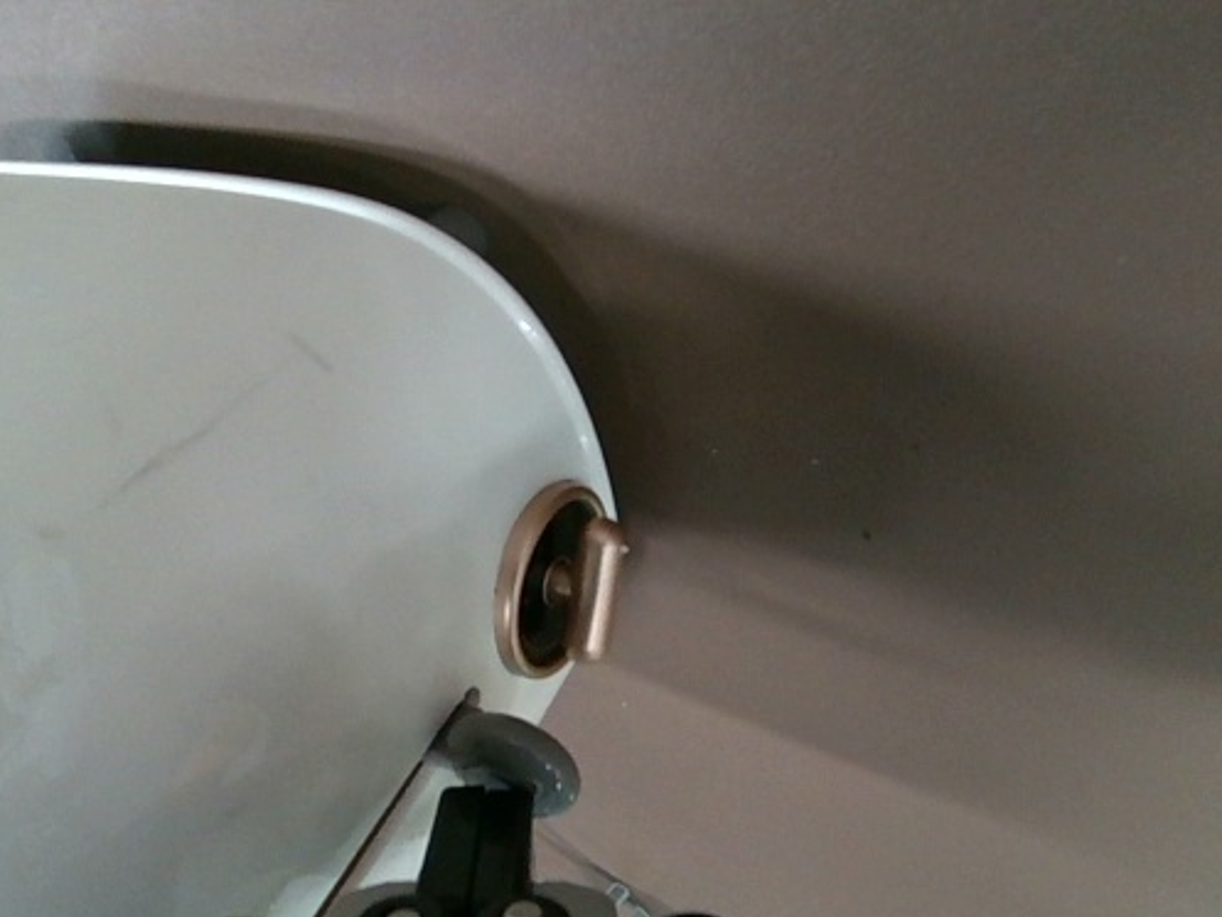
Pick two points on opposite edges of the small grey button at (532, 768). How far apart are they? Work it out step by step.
True size ≈ 2.5 cm
Endpoints: (451, 725), (577, 793)
Size in pixels = sqrt((577 - 451)^2 + (793 - 725)^2) = 143 px
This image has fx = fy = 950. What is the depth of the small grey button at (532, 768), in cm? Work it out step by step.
Depth = focal length * true size / size in pixels = 950 * 2.5 / 143 = 16.6 cm
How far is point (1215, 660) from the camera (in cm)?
16.5
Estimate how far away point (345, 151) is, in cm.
20.5
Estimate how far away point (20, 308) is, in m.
0.17
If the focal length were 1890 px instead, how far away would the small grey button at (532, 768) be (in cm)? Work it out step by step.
Depth = focal length * true size / size in pixels = 1890 * 2.5 / 143 = 33.0 cm
